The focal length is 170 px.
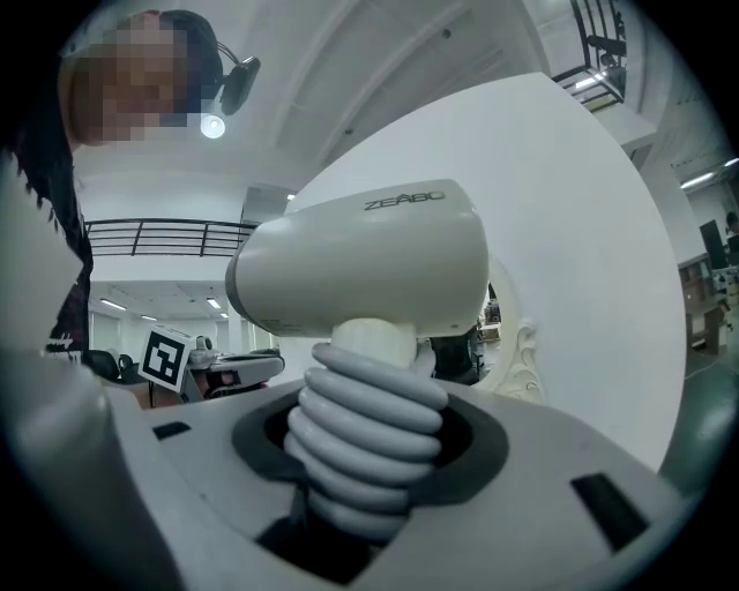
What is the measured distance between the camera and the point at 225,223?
311.3cm

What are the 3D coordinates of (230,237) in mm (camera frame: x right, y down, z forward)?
(-3093, -1256, 3203)

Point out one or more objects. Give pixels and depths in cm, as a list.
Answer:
- cream hair dryer [358,264]: 7.6 cm

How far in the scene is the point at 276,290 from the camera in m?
0.088

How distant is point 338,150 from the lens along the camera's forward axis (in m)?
3.880

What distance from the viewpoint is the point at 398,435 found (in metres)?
0.056

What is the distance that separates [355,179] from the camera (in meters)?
1.078

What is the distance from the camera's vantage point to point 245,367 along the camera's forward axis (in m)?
0.188

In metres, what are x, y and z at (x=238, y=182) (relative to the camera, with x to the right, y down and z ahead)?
(-3.289, -2.793, 3.357)

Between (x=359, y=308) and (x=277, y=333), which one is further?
(x=277, y=333)

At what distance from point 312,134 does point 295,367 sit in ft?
16.530

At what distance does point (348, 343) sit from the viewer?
81 mm

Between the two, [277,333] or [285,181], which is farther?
[285,181]

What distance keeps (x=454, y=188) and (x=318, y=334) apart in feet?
0.360

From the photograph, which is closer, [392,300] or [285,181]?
[392,300]

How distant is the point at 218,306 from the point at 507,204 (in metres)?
5.694

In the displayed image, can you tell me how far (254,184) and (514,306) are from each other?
17.829 ft

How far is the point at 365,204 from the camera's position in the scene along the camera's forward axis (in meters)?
0.083
